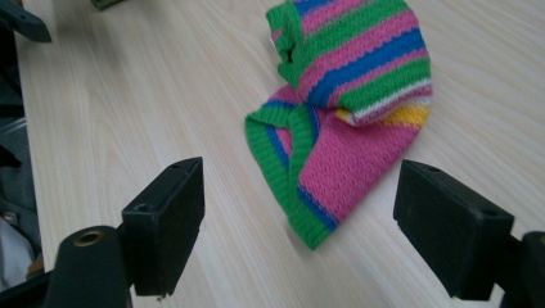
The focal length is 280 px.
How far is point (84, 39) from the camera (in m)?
0.322
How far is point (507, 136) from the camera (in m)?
0.194
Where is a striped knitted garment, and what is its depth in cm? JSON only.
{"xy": [333, 127], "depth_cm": 18.8}
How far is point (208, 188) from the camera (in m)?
0.214
